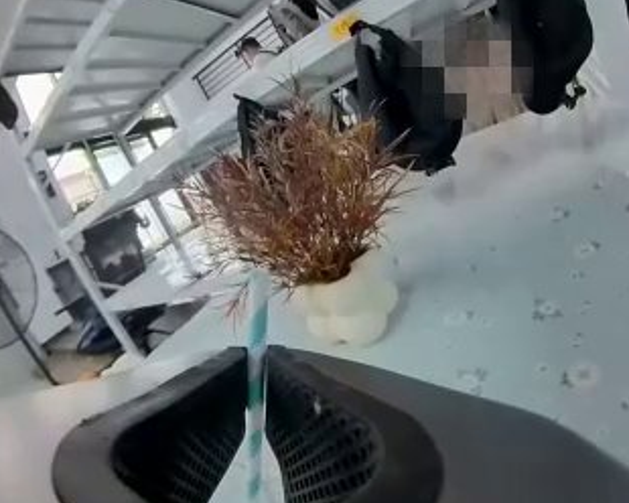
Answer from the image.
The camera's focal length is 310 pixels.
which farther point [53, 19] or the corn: Not found
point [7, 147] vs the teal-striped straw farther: Point [7, 147]
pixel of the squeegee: No squeegee in view
